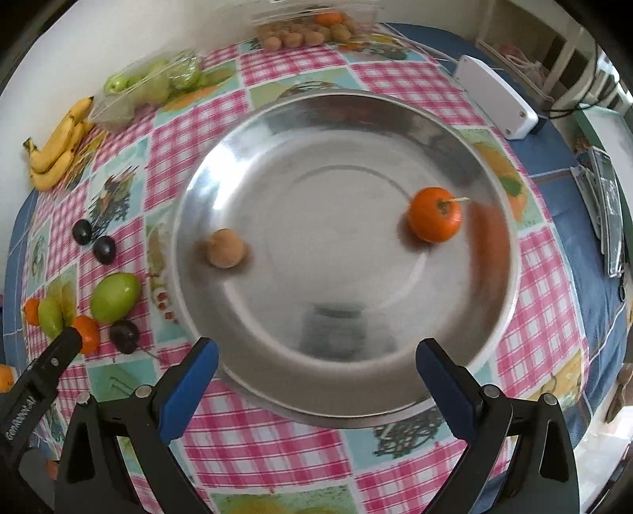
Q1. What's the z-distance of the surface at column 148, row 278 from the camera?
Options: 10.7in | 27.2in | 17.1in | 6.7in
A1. 6.7in

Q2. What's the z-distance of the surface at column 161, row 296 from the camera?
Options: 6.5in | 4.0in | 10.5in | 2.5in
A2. 6.5in

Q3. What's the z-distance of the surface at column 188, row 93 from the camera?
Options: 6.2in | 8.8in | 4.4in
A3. 8.8in

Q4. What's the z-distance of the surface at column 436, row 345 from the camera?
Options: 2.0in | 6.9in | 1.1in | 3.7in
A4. 3.7in

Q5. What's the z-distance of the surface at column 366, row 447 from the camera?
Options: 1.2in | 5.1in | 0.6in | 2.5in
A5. 5.1in

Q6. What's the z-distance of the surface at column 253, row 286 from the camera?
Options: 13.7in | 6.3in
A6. 6.3in

